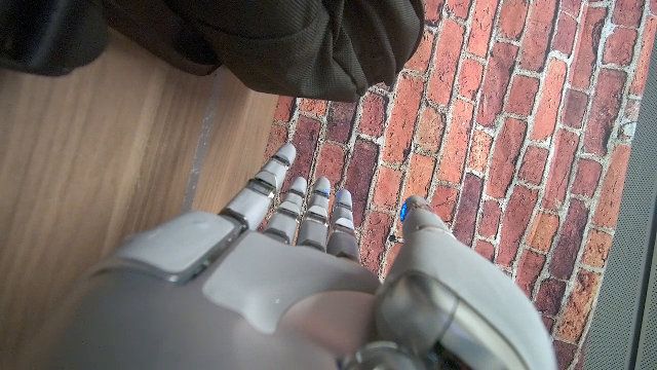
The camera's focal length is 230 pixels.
How far does the camera sit from the point at column 472, row 230?

55cm

How far does the camera sit from the point at column 519, row 168?

55cm

How far does the camera sit from the point at column 185, row 144?

21cm

How far does the camera sit from the point at column 410, row 83?

52cm

How far does the camera sit from the point at column 593, row 248?

57cm

How far does the camera sit from the point at column 183, row 59?

14cm

